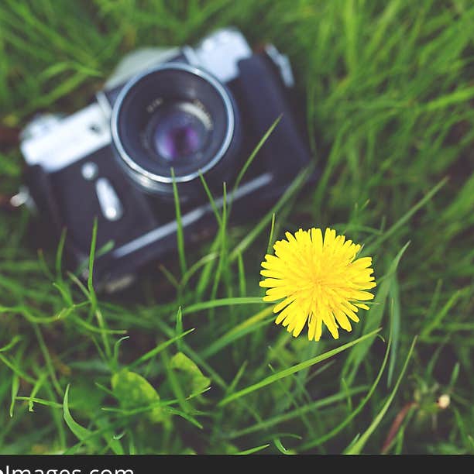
The vector from the lens glass element at column 179, row 131 to the yellow dandelion flower at column 317, row 282 has a length of 0.12 m.
The camera is separated from the lens glass element at column 179, row 131 by 0.42 m.
The camera sees the yellow dandelion flower at column 317, row 282 at a depth of 0.33 m.
In camera coordinates, the camera lens at column 174, row 128 has a depth of 0.42 m.
distance from the camera lens at column 174, row 128 to point column 71, row 134 is roughly 0.05 m
The camera at column 166, row 151 is at a depth of 0.42 m.
The camera sees point column 318, row 58 at a depth of 0.45 m.
In the comparison between point column 336, row 318 and point column 321, row 84, the closer to the camera is point column 336, row 318.
